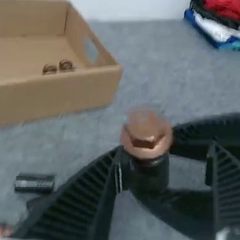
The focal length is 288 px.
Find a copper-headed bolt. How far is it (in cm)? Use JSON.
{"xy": [146, 130], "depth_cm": 12.1}
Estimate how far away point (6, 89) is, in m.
0.292
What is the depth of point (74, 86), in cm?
34.1
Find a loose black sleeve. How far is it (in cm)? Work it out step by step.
Pixel: (34, 183)
Opposite edges: (15, 182), (54, 184)
Size in the image = √((54 - 15)² + (184 - 182)²) = 39 px
True size ≈ 3.6 cm
Depth = focal length · true size / size in the image = 288 · 3.6 / 39 = 26.6 cm
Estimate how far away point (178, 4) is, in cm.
68.2
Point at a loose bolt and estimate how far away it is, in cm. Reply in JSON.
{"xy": [0, 230], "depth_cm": 23.6}
